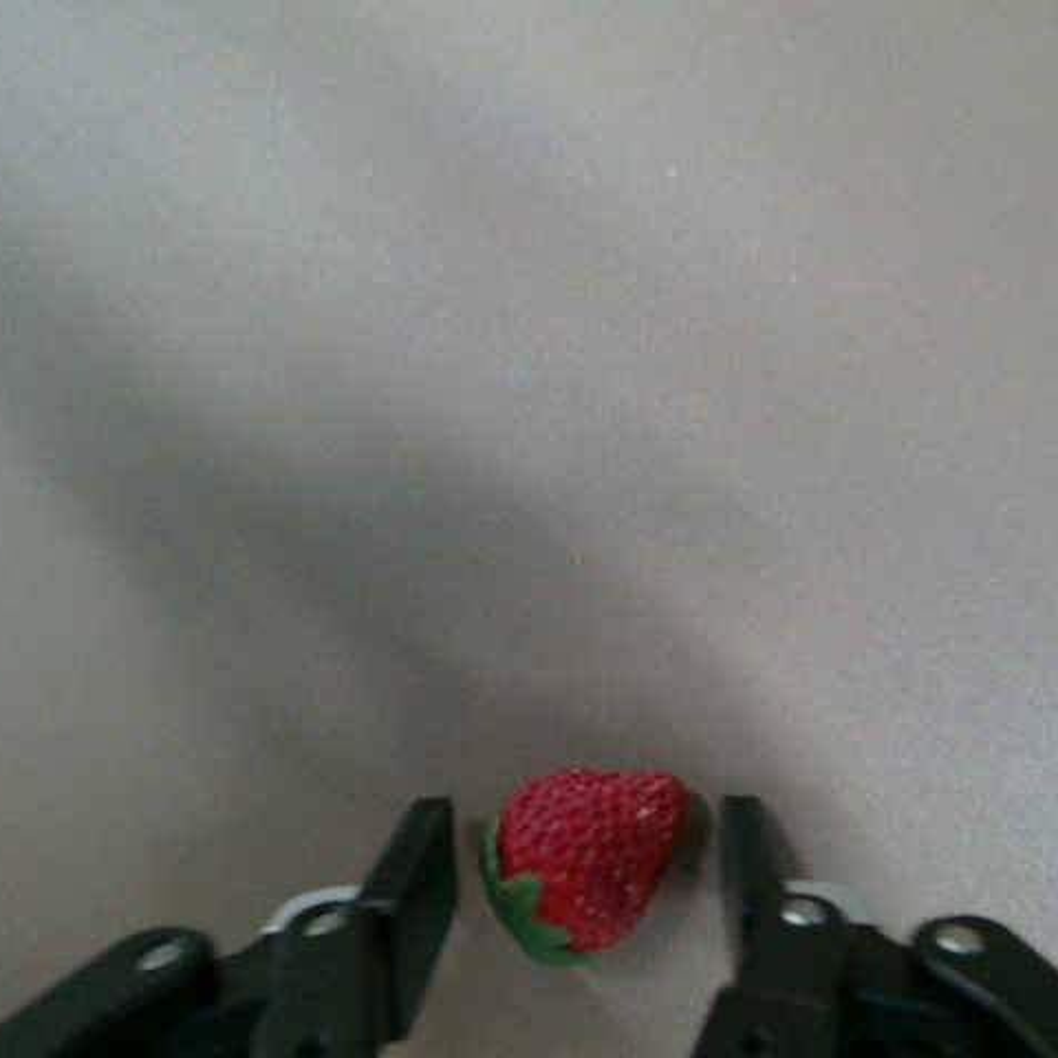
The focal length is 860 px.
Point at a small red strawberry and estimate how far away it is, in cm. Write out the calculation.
Pixel: (576, 854)
Edges: (536, 959), (604, 773)
Apparent size = √((604 − 536)² + (959 − 773)²) = 198 px
Actual size ≈ 3.2 cm
Distance from the camera = focal length × actual size / apparent size = 860 × 3.2 / 198 = 13.9 cm
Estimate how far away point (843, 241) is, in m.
0.169
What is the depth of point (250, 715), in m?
0.175
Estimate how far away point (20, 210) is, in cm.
20.6
